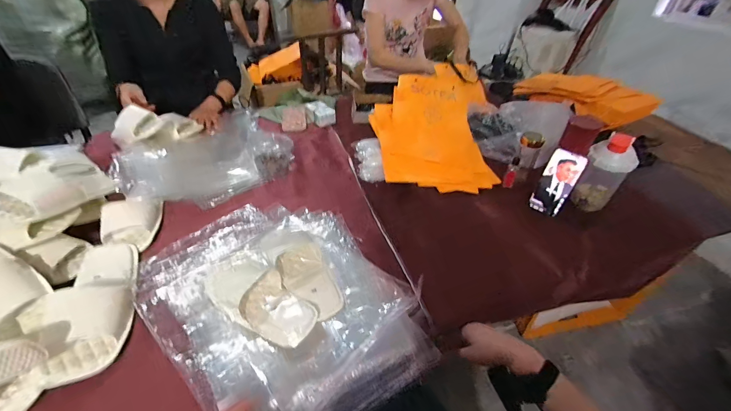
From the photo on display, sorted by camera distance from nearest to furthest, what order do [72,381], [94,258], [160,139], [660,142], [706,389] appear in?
[72,381] → [94,258] → [160,139] → [706,389] → [660,142]

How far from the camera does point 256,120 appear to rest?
1144 millimetres

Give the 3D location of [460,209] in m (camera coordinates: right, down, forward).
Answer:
(0.250, 0.010, 0.842)

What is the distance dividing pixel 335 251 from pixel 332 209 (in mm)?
143

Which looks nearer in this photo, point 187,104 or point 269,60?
point 187,104

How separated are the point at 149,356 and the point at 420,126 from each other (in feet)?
2.630

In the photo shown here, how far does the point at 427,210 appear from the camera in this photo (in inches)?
34.45

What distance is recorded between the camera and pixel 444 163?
0.898 m

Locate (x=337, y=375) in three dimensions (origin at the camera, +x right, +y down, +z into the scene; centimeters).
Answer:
(-3.4, 20.3, 38.2)

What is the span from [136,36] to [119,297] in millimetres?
1004

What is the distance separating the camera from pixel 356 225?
0.729m

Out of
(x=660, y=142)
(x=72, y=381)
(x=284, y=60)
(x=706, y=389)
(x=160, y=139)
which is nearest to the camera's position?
(x=72, y=381)

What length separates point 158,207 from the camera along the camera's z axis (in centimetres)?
75.5

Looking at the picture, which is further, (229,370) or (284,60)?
(284,60)

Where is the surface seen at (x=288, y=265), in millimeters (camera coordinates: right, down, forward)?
(-150, 118, 626)

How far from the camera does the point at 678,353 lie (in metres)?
1.327

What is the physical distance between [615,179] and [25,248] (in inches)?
48.51

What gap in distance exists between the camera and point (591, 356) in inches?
53.37

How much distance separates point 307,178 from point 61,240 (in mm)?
529

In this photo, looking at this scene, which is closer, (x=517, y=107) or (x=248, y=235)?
(x=248, y=235)

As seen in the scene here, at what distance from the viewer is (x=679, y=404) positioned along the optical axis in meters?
1.141

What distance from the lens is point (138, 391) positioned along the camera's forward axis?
18.33 inches

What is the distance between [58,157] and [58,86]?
75.6 centimetres
